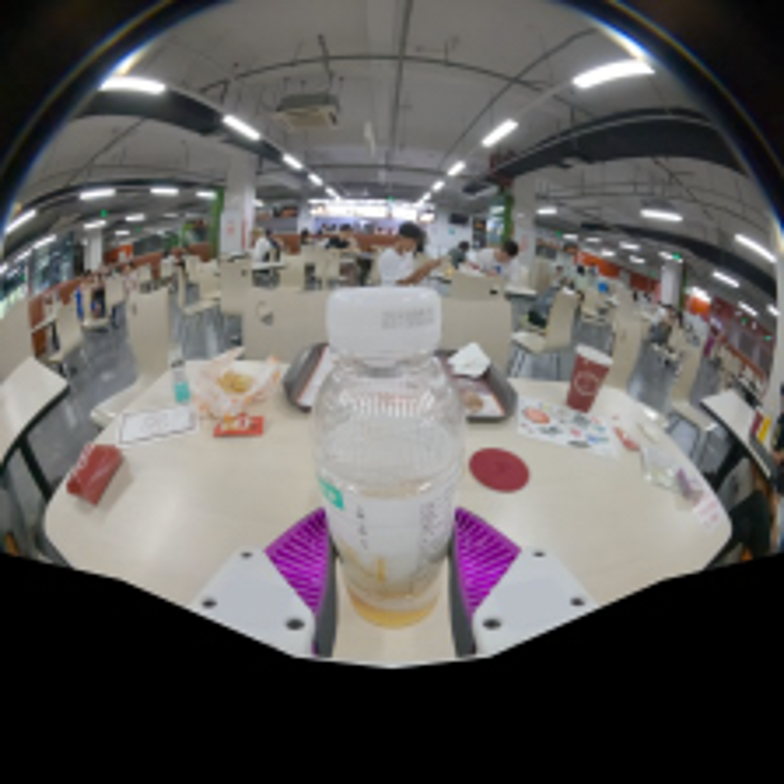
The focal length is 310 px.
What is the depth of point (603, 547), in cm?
26.6
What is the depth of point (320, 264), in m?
3.86
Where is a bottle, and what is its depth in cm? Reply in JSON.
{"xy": [386, 421], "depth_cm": 8.4}
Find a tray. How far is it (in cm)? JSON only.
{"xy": [299, 372], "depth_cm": 55.9}
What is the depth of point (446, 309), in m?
0.88
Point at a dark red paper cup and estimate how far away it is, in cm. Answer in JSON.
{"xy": [593, 365], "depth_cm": 51.3}
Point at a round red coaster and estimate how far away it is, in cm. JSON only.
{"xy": [495, 470], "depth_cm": 39.6}
